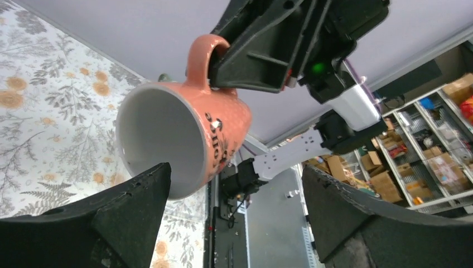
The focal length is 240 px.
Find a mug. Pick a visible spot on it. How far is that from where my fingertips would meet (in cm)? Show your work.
Where the fingertips would meet: pixel (234, 166), depth ≈ 14.9 cm
Mug: pixel (184, 121), depth ≈ 14.6 cm
Ahead = object depth − fingertip depth = 14.6 − 14.9 = -0.3 cm
Right of the fingertips ≈ -3.0 cm
Down from the fingertips ≈ -2.8 cm
Straight-line distance = √(ahead² + right² + down²) = √((-0.3)² + (-3.0)² + (-2.8)²) = 4.1 cm
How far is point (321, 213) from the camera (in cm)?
10.9
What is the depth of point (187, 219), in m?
0.59
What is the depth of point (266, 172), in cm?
61.1
